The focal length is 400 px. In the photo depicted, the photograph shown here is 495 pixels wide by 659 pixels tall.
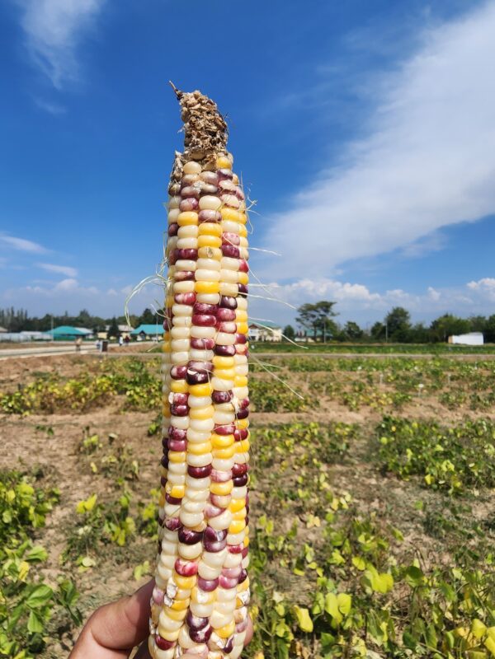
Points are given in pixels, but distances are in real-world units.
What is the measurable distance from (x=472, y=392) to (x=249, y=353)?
16.1m

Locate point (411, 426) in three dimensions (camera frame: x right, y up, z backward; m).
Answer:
(3.56, -2.10, -8.61)

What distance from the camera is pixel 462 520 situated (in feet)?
16.5

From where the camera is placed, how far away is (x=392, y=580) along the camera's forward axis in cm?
269

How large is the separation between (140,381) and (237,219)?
11646mm

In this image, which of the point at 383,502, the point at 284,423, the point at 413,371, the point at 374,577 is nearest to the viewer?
the point at 374,577

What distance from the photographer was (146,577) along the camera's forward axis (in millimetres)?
3971

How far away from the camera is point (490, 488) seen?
599cm

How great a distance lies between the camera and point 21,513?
4430mm

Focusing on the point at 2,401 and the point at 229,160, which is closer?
the point at 229,160

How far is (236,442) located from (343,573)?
312cm

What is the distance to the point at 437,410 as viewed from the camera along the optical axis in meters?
12.2

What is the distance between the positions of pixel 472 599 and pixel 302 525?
2.49 metres

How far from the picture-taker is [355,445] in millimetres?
8078

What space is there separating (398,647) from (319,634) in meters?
0.59

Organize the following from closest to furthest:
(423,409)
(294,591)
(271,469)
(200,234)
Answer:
(200,234) → (294,591) → (271,469) → (423,409)

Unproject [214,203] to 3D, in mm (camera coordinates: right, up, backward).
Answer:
(-132, 511, -1601)

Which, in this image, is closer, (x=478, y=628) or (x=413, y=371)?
(x=478, y=628)

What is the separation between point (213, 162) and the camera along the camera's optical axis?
1.60m

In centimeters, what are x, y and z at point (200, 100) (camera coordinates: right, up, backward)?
(-18, 90, -156)

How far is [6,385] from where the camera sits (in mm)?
13898

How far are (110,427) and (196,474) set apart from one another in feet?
26.8

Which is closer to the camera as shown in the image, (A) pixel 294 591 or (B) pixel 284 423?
(A) pixel 294 591
